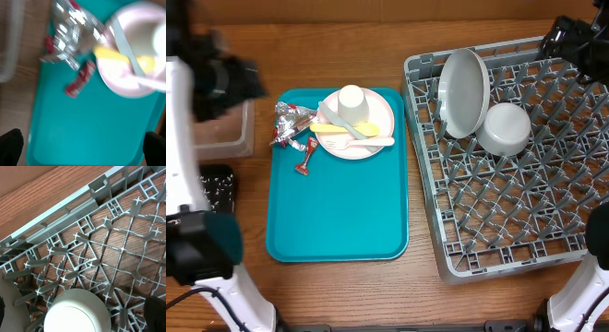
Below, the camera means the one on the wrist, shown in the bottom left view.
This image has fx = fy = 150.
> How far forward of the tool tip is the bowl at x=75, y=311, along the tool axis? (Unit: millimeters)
approx. 98 mm
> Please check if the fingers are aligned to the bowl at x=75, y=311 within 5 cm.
no
